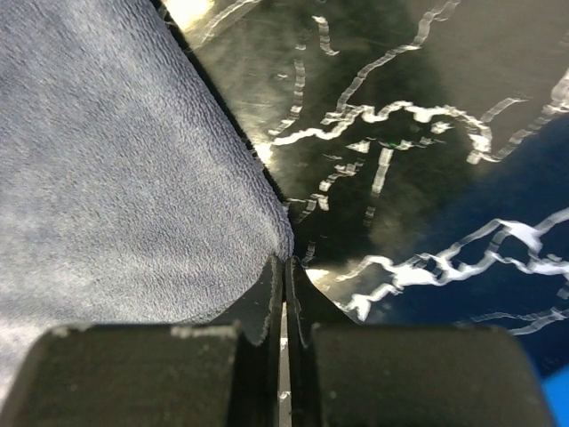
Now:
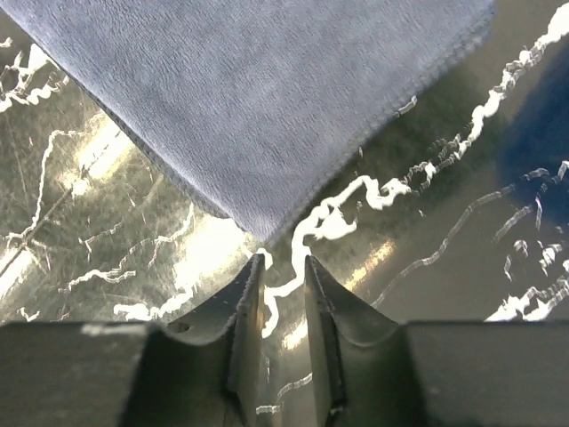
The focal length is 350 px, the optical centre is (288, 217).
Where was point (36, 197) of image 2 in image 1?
out of view
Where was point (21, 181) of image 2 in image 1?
out of view
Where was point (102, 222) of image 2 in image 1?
out of view
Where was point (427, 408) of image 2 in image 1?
on the gripper
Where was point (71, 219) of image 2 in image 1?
out of view
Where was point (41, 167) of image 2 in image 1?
out of view
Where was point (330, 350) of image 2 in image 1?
on the gripper
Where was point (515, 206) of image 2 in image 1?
out of view
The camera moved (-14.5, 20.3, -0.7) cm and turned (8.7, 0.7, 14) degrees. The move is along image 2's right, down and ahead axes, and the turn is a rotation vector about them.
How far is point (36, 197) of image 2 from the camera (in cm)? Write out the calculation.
Same point in image 1: out of view, so can't triangulate
Depth by eye ~ 19.6 cm
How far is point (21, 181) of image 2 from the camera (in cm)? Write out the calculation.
Same point in image 1: out of view, so can't triangulate
Depth by eye ~ 19.4 cm
